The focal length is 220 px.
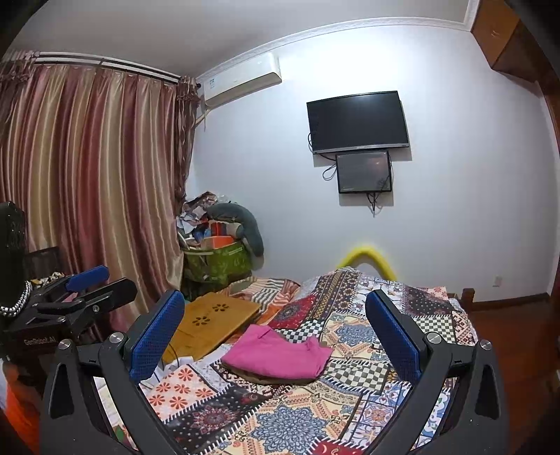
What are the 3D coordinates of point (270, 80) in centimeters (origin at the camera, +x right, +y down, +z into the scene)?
(-3.0, -135.3, 158.5)

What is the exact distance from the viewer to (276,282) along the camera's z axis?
4.093 feet

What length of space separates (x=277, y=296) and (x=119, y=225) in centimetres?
129.5

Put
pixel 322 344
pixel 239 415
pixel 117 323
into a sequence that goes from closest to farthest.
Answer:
pixel 239 415
pixel 322 344
pixel 117 323

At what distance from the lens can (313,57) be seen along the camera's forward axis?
1.401 meters

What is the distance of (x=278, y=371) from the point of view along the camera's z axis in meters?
0.419

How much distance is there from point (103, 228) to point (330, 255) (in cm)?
178.6

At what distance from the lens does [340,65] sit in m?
1.323

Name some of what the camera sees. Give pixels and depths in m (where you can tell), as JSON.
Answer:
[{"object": "wooden lap tray", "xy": [210, 324], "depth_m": 0.815}, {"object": "curtain", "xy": [88, 193]}]

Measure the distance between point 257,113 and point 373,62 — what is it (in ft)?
3.747

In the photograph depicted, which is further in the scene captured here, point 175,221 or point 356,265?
point 175,221

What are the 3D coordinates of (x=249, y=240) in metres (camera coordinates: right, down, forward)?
(-0.209, 0.075, 1.875)

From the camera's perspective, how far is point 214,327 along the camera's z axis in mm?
792

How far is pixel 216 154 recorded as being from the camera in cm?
206.2

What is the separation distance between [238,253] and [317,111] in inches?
52.77

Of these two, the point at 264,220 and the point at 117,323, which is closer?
the point at 117,323

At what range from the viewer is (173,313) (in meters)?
0.093

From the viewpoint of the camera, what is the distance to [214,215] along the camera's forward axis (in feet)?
6.282
